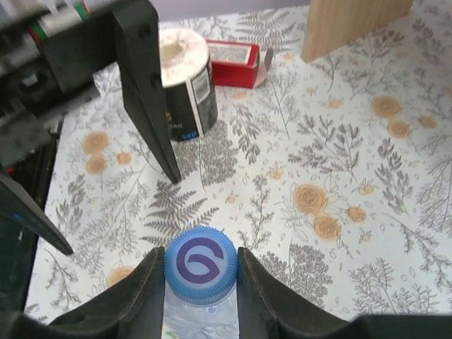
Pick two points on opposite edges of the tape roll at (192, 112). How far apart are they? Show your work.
Real size ≈ 13.1 cm
Opposite edges: (179, 28), (195, 136)
Size in the image = √((195 - 179)² + (136 - 28)²) = 109 px
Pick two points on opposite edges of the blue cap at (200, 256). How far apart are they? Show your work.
Real size ≈ 3.1 cm
Opposite edges: (200, 227), (200, 305)
Size in the image = 305 - 227 = 78 px
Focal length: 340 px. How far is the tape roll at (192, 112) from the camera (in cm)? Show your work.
Distance = focal length · real size / size in the image = 340 · 13.1 / 109 = 40.9 cm
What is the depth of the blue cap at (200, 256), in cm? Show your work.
Distance = focal length · real size / size in the image = 340 · 3.1 / 78 = 13.5 cm
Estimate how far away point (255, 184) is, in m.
0.425
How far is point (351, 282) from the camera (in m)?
0.358
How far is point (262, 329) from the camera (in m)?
0.079
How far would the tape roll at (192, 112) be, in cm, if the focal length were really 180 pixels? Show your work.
Distance = focal length · real size / size in the image = 180 · 13.1 / 109 = 21.6 cm
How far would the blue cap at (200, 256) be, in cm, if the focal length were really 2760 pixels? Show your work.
Distance = focal length · real size / size in the image = 2760 · 3.1 / 78 = 109.7 cm
